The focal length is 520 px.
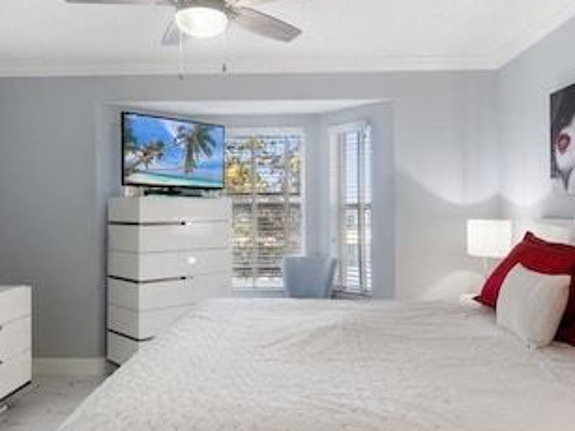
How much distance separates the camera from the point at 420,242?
4.09 meters

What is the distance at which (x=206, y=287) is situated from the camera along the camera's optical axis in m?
4.44

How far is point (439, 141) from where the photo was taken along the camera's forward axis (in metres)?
4.11

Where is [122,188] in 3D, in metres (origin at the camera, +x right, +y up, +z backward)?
(-1.39, 0.23, -4.48)

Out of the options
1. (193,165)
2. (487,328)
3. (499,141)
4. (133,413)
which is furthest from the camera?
(193,165)

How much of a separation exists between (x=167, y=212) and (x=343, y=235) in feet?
5.33

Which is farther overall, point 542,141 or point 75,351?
point 75,351

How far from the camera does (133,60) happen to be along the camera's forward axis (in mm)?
4198

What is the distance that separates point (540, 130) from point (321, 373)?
7.85ft

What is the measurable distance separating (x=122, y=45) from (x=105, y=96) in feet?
2.09

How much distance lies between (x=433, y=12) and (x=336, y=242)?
2.29 meters

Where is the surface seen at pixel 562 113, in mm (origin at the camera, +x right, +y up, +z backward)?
(1557, 574, -2926)

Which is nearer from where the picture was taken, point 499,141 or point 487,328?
point 487,328

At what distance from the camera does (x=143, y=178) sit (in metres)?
4.46

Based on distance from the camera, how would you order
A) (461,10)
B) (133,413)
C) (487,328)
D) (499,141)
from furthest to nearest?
(499,141) > (461,10) > (487,328) > (133,413)

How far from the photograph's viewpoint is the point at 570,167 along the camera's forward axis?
2848mm

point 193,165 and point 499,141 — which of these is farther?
point 193,165

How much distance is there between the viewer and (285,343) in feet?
6.94

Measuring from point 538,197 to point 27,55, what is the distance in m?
3.82

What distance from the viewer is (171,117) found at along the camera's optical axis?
4.75m

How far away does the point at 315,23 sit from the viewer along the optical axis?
333 centimetres

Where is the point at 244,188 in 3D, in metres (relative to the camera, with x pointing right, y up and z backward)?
(-0.42, 0.26, -5.16)

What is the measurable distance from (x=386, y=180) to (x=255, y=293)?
1.73 m
